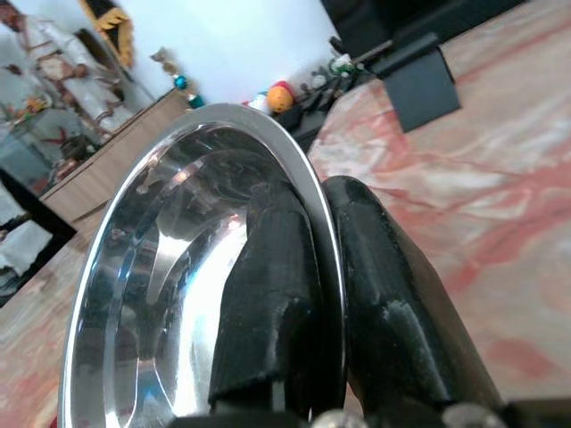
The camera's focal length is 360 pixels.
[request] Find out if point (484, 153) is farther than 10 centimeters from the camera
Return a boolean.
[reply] true
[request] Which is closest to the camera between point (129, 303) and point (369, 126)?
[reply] point (129, 303)
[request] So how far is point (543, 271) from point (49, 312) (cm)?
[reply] 82.3
